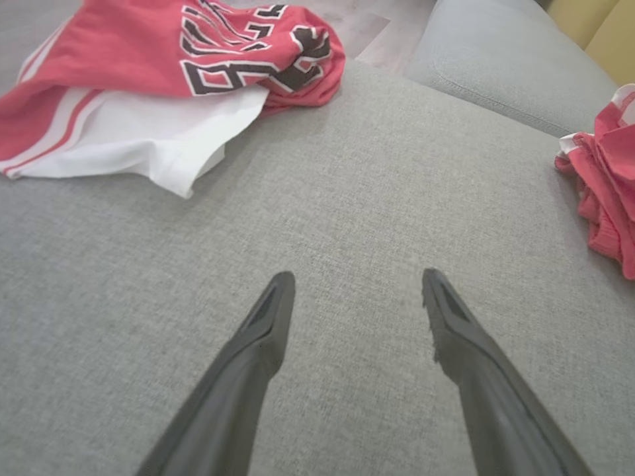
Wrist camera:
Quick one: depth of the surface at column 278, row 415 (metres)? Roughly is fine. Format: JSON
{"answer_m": 0.13}
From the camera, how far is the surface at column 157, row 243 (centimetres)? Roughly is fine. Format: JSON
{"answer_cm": 17}
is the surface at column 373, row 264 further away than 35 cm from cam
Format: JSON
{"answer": false}
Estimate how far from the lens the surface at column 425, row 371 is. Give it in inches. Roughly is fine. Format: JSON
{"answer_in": 6}
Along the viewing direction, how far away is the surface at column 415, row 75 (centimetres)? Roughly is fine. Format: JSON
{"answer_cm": 60}
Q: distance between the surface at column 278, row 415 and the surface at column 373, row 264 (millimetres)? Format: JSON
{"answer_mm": 86}
